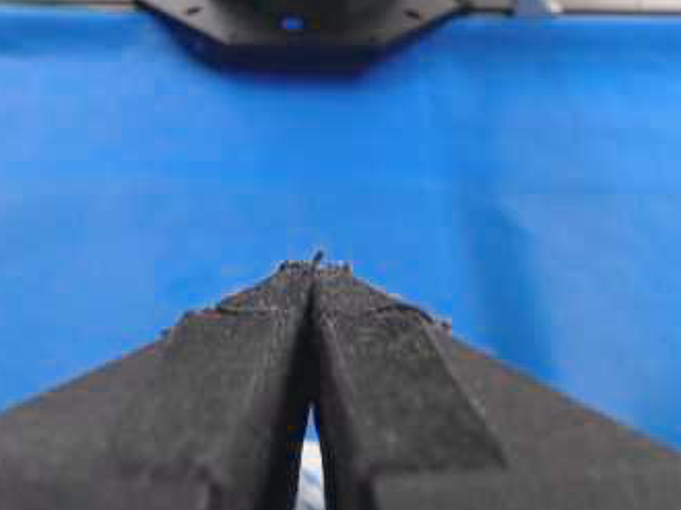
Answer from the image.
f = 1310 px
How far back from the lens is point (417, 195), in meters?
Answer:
Maybe 0.657 m.
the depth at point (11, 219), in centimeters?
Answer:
That's 62.4 cm.
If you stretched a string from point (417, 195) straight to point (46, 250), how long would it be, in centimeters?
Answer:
Estimated: 18.4 cm.
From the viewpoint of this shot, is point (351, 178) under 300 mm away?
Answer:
No.
